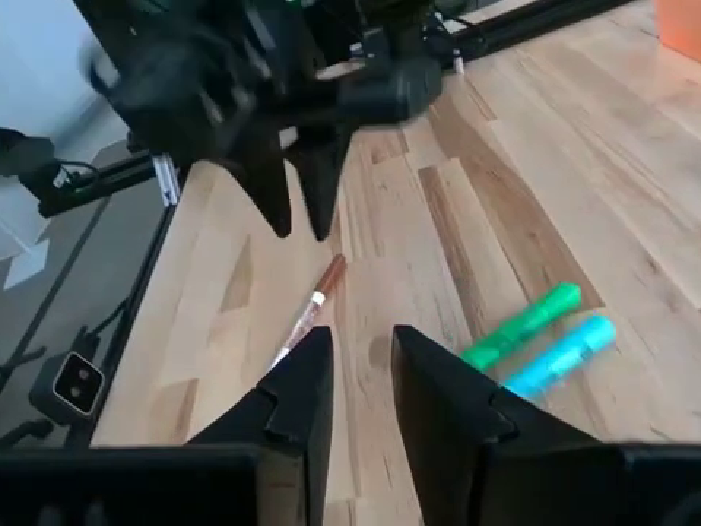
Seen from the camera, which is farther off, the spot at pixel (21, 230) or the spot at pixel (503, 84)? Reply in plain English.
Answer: Of the spot at pixel (21, 230) and the spot at pixel (503, 84), the camera is farther from the spot at pixel (21, 230).
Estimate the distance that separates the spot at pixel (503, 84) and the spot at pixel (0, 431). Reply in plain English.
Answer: The estimated distance from the spot at pixel (0, 431) to the spot at pixel (503, 84) is 80.7 in.
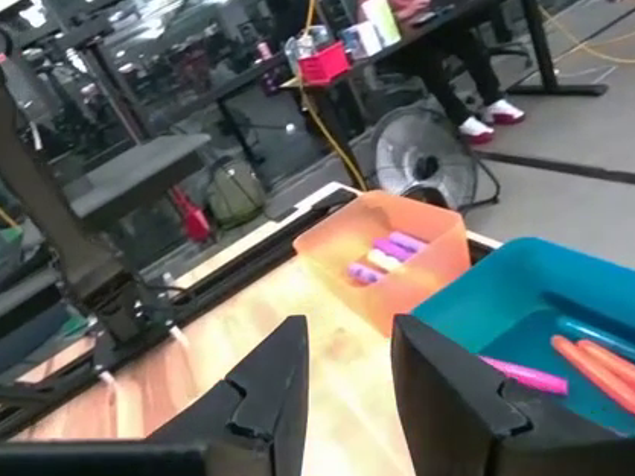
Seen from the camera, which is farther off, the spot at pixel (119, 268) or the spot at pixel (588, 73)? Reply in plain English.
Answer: Of the spot at pixel (119, 268) and the spot at pixel (588, 73), the camera is farther from the spot at pixel (588, 73).
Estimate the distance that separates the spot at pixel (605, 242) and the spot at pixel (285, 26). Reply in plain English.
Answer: The estimated distance from the spot at pixel (285, 26) to the spot at pixel (605, 242) is 104.8 in.
